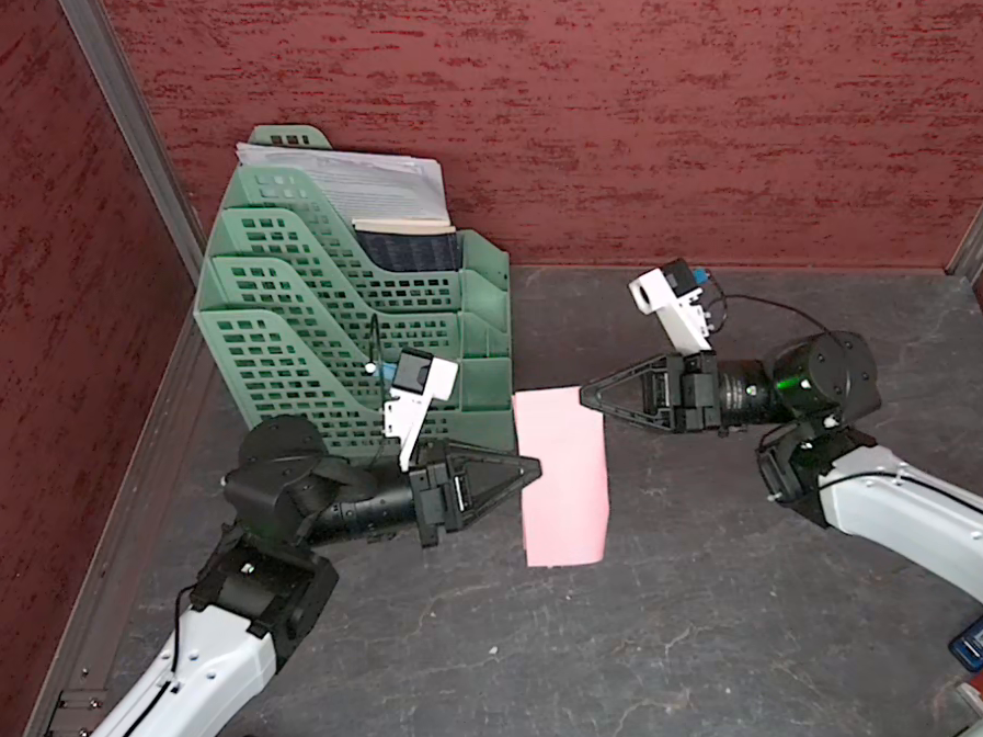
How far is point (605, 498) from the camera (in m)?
0.658
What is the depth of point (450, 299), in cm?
115.6
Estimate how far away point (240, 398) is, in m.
0.917
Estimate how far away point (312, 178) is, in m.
0.972
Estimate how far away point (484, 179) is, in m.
1.141
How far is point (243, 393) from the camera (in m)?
0.910
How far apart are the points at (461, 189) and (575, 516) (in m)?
0.633
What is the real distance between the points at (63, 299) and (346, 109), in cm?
41.3
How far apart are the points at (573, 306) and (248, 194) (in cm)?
47.8
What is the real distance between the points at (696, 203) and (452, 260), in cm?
37.3
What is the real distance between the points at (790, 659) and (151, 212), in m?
1.024
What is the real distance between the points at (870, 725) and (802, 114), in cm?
73.8
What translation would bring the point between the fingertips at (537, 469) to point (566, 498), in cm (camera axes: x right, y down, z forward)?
2.4, 2.6, 1.4
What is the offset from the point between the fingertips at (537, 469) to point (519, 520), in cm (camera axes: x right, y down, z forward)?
-1.5, 4.4, 1.2
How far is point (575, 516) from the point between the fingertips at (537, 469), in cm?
5.3
